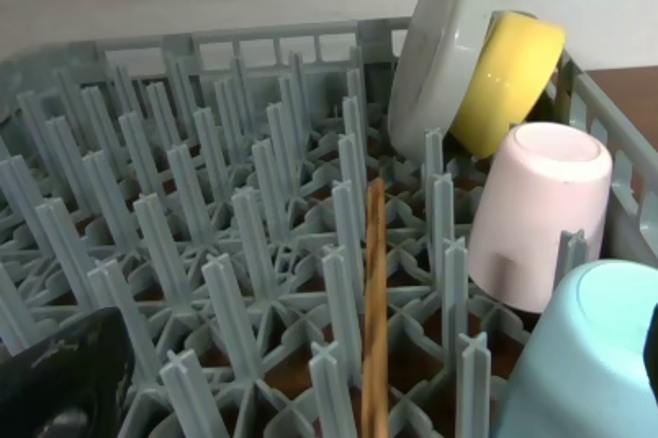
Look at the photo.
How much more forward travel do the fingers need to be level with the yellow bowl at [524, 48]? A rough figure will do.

11 inches

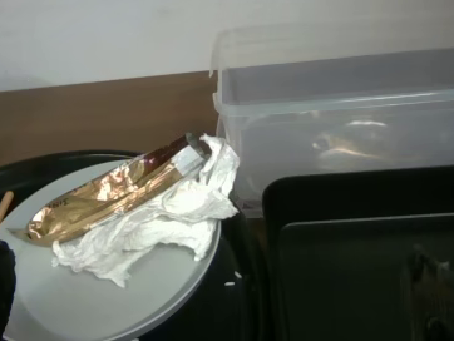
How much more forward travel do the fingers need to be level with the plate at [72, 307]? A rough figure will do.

5 inches

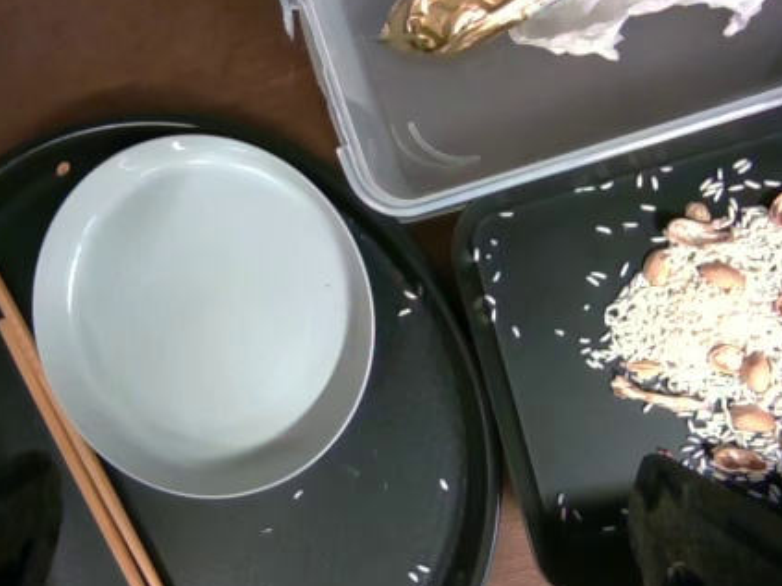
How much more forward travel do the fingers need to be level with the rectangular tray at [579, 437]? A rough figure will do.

6 inches

